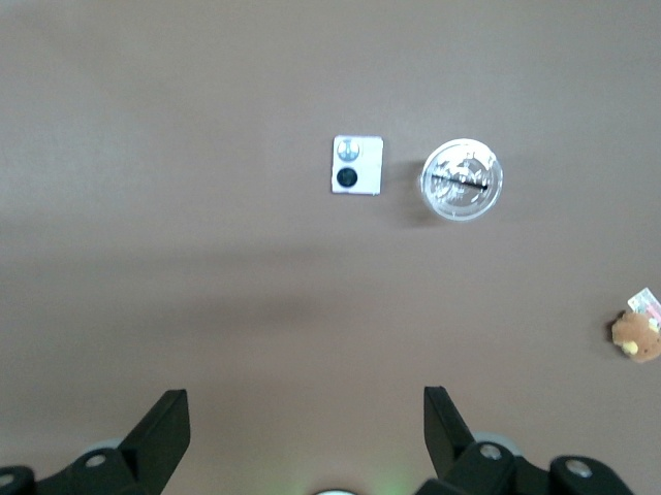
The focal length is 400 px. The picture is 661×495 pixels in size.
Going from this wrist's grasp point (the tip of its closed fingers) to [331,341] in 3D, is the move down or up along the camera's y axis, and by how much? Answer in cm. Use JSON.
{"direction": "down", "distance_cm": 9.4}

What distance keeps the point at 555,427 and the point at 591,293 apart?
0.239 meters

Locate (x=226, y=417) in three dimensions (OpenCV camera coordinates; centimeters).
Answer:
(-18.5, 29.3, 69.3)

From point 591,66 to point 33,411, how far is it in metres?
1.078

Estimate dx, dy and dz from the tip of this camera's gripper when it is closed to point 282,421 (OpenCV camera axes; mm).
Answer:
(-77, 239, 526)

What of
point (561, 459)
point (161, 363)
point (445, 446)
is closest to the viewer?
point (561, 459)

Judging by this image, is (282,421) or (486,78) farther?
(282,421)

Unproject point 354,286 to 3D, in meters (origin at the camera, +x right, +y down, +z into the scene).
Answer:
(0.035, 0.060, 0.647)

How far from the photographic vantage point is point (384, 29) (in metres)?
0.584

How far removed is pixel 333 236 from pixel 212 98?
0.282 m

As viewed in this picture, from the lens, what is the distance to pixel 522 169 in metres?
0.608

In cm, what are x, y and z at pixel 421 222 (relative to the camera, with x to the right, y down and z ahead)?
(13.9, -4.2, 62.7)

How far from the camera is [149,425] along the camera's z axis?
0.121 meters

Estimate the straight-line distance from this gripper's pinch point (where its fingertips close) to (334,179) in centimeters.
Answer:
48.6

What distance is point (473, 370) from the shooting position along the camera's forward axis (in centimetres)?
66.2

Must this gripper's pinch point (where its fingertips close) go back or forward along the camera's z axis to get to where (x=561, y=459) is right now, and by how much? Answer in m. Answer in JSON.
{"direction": "back", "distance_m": 0.065}

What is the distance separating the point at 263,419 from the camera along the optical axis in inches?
27.20

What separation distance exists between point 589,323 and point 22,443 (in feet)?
3.304

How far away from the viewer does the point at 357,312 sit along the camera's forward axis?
2.145 feet

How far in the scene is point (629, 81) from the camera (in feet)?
1.908

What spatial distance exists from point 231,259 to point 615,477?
600 millimetres

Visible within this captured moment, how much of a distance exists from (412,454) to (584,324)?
0.360 m

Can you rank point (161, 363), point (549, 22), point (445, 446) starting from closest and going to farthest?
point (445, 446), point (549, 22), point (161, 363)

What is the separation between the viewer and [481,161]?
0.488 m

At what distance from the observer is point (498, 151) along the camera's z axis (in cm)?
60.5

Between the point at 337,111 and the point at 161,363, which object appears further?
the point at 161,363

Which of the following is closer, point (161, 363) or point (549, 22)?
point (549, 22)
